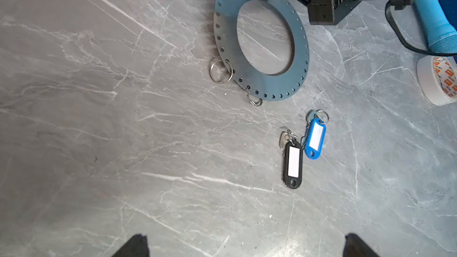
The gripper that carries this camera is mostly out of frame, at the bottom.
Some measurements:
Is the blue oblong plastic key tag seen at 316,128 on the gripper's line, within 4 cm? No
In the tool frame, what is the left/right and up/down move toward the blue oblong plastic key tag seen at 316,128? Right: 8.7 cm, down: 5.4 cm
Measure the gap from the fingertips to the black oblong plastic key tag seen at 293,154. 17.2 cm
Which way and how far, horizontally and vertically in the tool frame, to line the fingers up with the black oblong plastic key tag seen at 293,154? Right: 5.4 cm, down: 6.6 cm
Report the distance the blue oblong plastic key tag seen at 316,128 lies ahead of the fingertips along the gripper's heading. 18.2 cm
